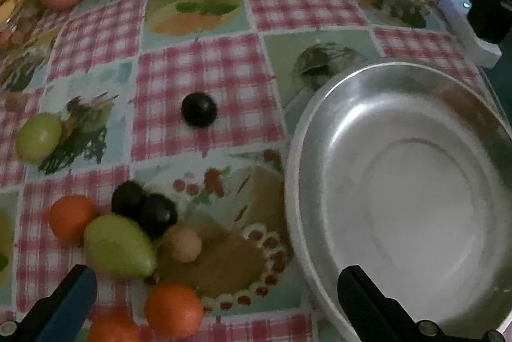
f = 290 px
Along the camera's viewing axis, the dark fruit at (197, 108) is 20.5 cm out.
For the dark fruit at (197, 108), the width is 2.7 cm.
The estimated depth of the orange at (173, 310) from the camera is 15.4 cm.
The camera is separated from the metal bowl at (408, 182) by 18.3 cm.
